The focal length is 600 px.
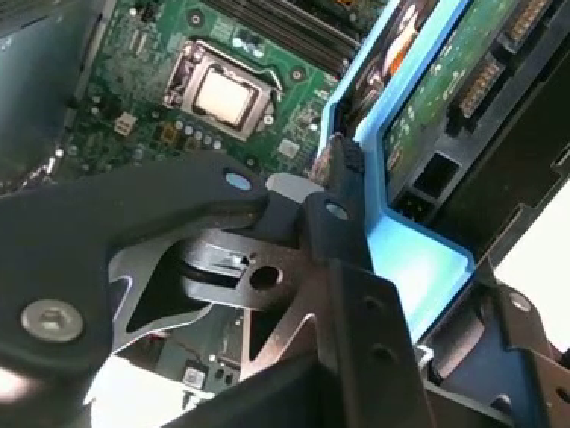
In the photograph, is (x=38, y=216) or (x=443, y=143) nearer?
(x=38, y=216)

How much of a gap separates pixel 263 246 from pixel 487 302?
4.9cm

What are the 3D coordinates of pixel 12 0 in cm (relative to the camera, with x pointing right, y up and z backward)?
(-13.8, 10.9, -32.8)

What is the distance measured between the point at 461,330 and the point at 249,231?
0.052 m

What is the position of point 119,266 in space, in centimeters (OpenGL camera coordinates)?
(-2.3, -0.7, -8.7)

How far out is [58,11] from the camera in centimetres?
34.7

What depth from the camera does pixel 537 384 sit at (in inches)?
3.49

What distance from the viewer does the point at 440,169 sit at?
12.6 centimetres

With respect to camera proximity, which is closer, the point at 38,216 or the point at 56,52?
the point at 38,216

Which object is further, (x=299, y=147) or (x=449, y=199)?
(x=299, y=147)

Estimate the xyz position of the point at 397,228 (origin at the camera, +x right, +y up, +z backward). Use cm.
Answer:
(2.4, -0.3, -12.7)

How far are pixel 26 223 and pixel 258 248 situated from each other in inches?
1.57

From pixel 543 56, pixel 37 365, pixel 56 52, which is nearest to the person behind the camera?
pixel 37 365

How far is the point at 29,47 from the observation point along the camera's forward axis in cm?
32.9

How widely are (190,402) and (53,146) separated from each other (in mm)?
225

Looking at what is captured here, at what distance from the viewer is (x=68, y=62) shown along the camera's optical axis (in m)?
0.410

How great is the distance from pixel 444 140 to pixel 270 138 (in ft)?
1.072

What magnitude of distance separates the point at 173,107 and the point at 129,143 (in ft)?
0.152

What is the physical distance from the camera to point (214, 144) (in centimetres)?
44.3

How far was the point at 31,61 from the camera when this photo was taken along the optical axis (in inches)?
13.42

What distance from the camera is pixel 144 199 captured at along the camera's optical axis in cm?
9.5

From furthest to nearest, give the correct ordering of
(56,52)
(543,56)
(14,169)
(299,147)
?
(299,147) > (14,169) > (56,52) > (543,56)

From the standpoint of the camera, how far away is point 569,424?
0.082 metres
